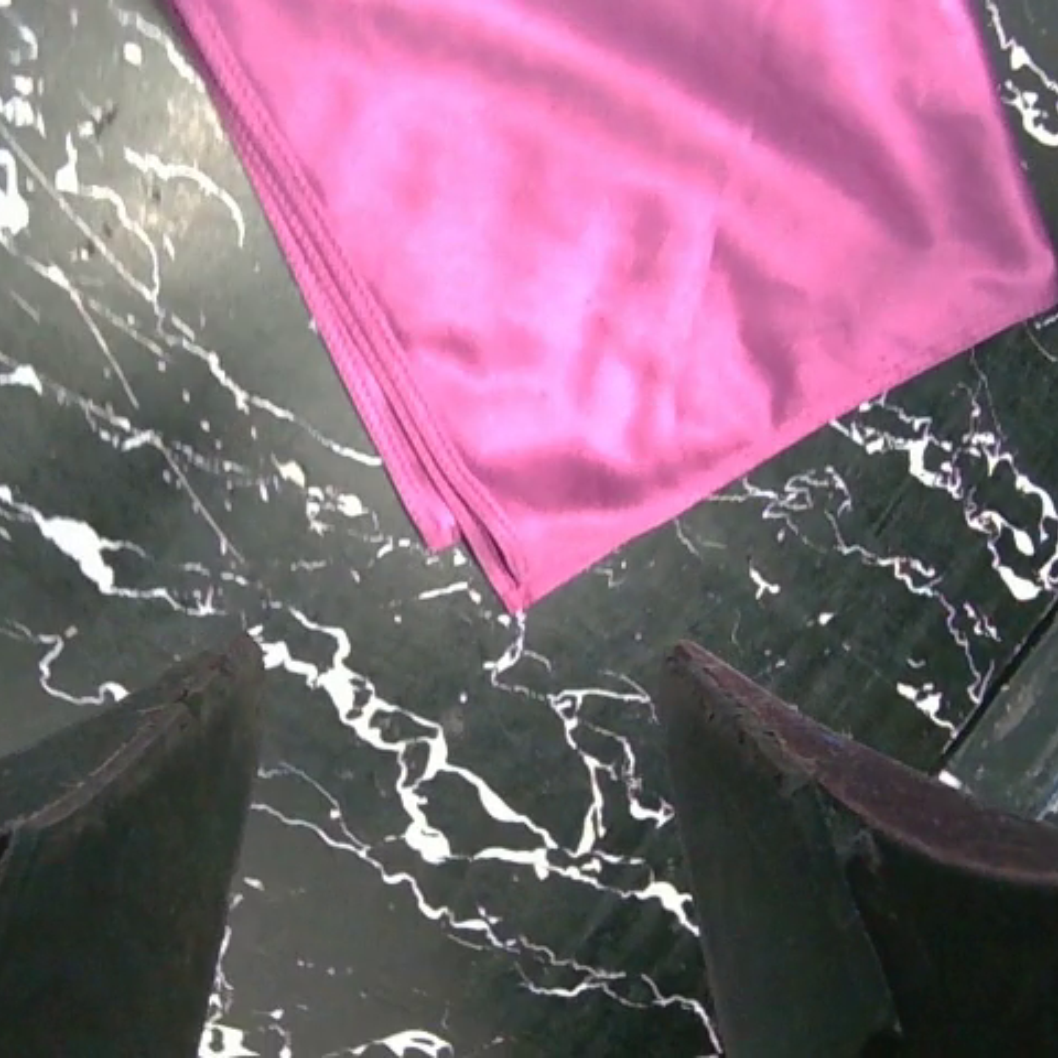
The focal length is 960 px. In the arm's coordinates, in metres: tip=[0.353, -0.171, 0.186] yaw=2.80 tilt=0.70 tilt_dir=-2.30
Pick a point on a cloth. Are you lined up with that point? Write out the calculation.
Cloth: pixel (655, 219)
Going straight down, the gripper lands at: (300, 473)
Gap right in the image ≈ 0.121 m
Gap up in the image ≈ 0.081 m
Image right, in the arm's axes = (cos(yaw), sin(yaw)) = (cos(2.80), sin(2.80)) = (-0.942, 0.335)
Image up, in the arm's axes = (-sin(yaw), cos(yaw)) = (-0.335, -0.942)
Move = gap right * image right + gap up * image up = 0.121 * (-0.942, 0.335) + 0.081 * (-0.335, -0.942) = (-0.141, -0.036) m
New position = tip + move = (0.353, -0.171) + (-0.141, -0.036) = (0.212, -0.207) m
Length of the move = sqrt((-0.141)^2 + (-0.036)^2) = 0.146 m
Lined up (within 0.02 m)? 0.146 >= 0.02, so no
